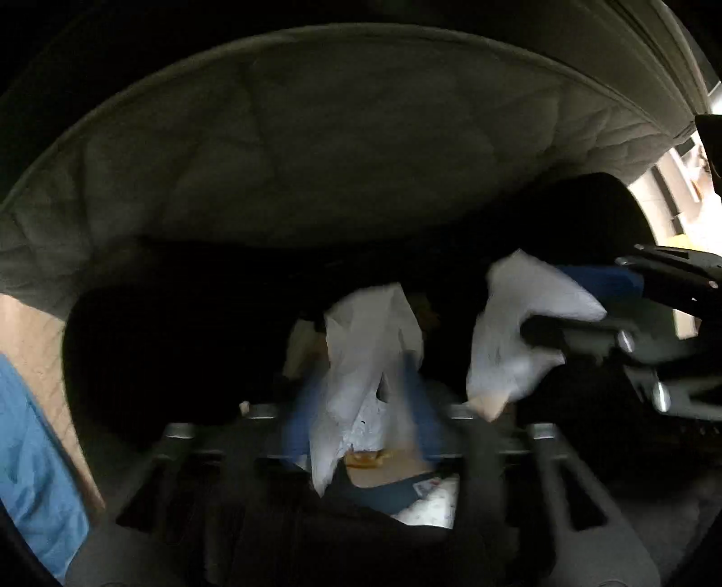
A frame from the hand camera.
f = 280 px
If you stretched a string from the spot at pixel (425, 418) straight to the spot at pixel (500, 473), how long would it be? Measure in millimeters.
32 millimeters

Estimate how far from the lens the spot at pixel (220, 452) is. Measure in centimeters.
6.4 centimeters

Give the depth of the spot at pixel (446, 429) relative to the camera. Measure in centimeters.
7.4 centimeters

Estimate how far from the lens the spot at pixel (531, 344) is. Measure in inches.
3.3 inches

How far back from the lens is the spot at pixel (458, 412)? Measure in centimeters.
8.1 centimeters

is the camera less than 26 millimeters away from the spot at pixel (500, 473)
no

